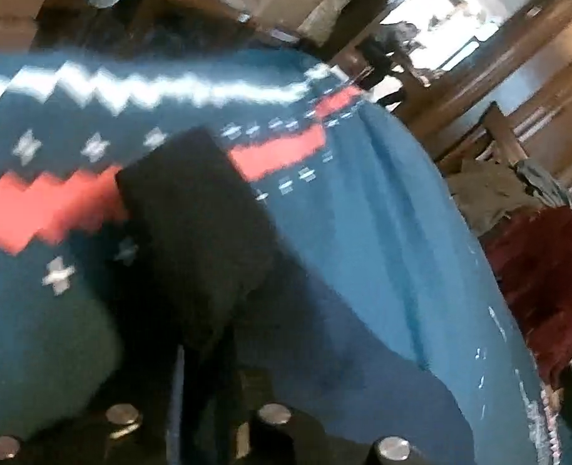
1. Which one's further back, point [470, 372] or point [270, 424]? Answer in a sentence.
Comparing how far point [470, 372] and point [270, 424] are from the camera, the farther is point [470, 372].
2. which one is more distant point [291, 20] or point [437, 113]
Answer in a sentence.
Given point [291, 20] and point [437, 113], the farther one from the lens is point [437, 113].
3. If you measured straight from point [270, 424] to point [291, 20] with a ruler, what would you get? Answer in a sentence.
The vector from point [270, 424] to point [291, 20] has a length of 150 cm.
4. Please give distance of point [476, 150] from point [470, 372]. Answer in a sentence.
The Euclidean distance from point [476, 150] to point [470, 372] measures 154 cm.
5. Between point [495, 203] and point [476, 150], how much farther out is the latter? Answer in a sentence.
The depth gap between point [495, 203] and the farther point [476, 150] is 27 cm.
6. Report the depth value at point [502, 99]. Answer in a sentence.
Measured from the camera, point [502, 99] is 153 cm away.
